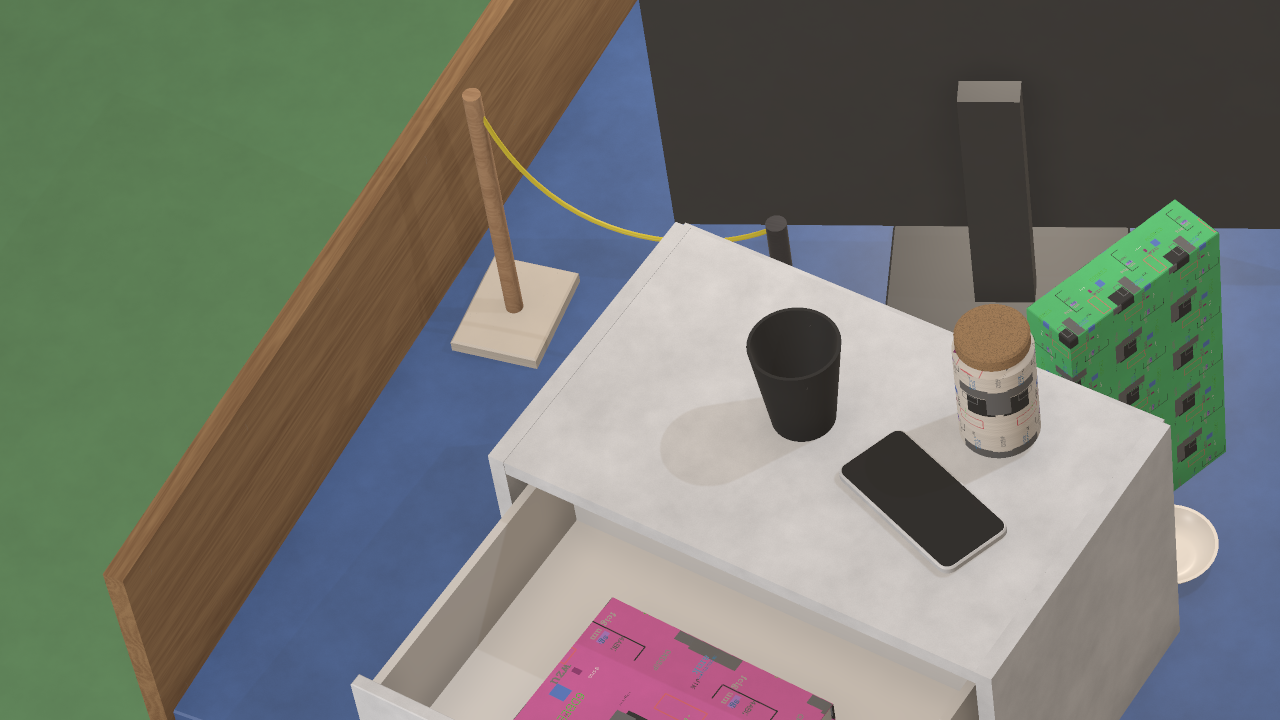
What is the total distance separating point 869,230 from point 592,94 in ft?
1.083

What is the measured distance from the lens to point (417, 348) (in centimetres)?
447.5

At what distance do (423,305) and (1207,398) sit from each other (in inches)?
29.49

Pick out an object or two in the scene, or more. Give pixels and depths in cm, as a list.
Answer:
- phone (923,501): 392.4 cm
- cup (797,371): 400.3 cm

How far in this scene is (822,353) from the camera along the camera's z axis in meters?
3.978

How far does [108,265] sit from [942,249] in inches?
50.86

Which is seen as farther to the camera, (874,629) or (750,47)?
(750,47)

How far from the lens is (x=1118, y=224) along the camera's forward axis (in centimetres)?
435.7

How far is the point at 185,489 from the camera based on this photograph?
4137 mm

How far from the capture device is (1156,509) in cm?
400.1

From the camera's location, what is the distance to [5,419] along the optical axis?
17.347 feet

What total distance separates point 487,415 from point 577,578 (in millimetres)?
362

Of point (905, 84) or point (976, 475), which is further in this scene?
point (905, 84)

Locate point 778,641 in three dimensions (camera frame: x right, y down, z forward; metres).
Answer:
(0.115, 0.235, 4.023)

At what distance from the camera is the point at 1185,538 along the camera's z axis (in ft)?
13.874

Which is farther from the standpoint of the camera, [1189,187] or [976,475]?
[1189,187]

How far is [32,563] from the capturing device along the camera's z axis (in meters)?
5.153

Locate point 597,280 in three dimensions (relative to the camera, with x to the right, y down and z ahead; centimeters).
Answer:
(-4.0, -7.4, 450.3)
